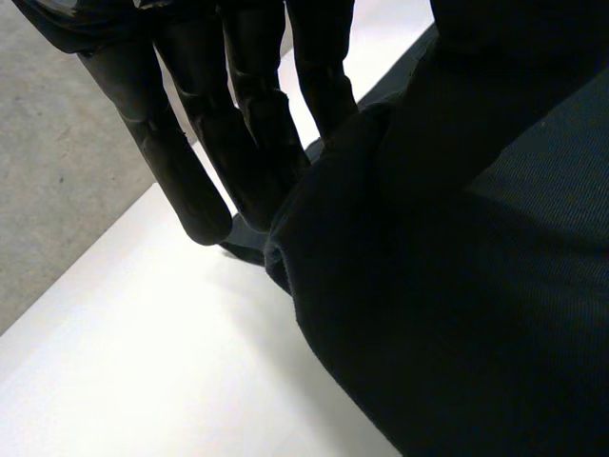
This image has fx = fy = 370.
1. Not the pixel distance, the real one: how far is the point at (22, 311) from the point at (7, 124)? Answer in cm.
A string stretched from the point at (22, 311) to the point at (7, 124) would measure 28.3 centimeters.
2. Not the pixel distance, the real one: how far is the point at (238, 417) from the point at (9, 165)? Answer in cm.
A string stretched from the point at (238, 417) to the point at (9, 165) would measure 53.7 centimeters.
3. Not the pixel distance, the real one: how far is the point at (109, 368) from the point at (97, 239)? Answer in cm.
A string stretched from the point at (109, 368) to the point at (97, 239) would measure 35.9 centimeters.
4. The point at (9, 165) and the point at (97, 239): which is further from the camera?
Between the point at (9, 165) and the point at (97, 239), the more distant from the lens is the point at (97, 239).
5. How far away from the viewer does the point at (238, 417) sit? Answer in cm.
The point at (238, 417) lies at roughly 21.4 centimeters from the camera.
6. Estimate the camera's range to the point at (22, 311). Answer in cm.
Seen from the camera, the point at (22, 311) lies at a depth of 57.7 centimeters.
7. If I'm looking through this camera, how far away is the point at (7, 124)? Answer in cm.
The z-distance from the camera to the point at (7, 124) is 51.8 centimeters.
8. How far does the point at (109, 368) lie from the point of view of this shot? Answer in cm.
The camera sees the point at (109, 368) at a depth of 32.2 centimeters.
